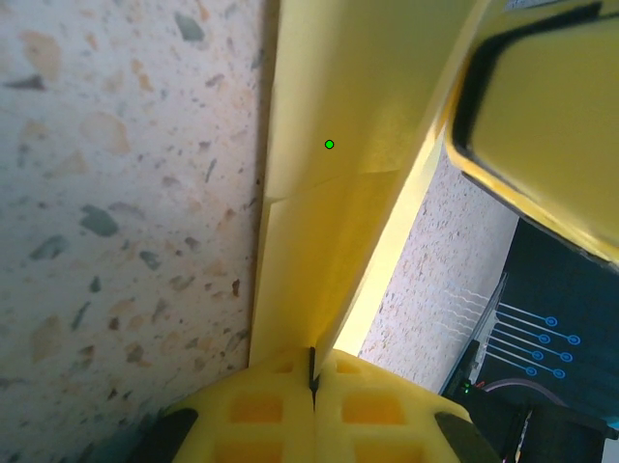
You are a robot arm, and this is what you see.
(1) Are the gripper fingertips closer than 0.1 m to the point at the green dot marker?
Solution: yes
